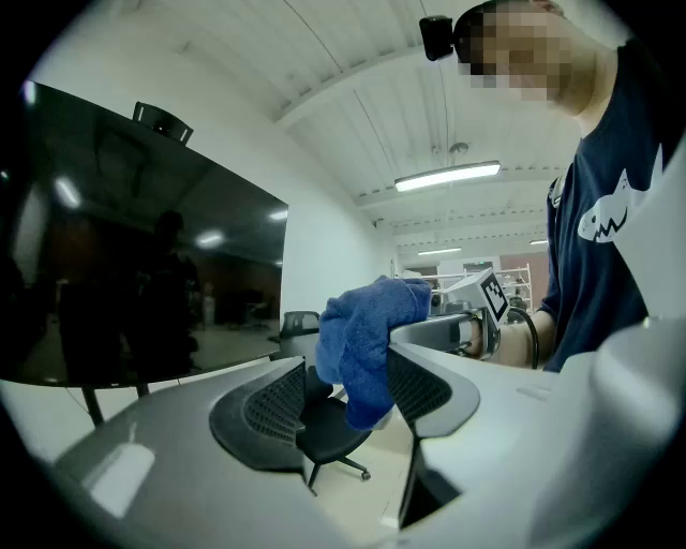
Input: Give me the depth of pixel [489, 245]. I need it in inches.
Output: 152.9 in.
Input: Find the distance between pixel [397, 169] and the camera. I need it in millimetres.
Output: 1895 mm.
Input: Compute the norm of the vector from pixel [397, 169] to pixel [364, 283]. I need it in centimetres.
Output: 173.1 cm.
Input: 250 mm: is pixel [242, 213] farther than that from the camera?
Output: Yes.
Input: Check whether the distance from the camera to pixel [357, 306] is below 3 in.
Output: No.
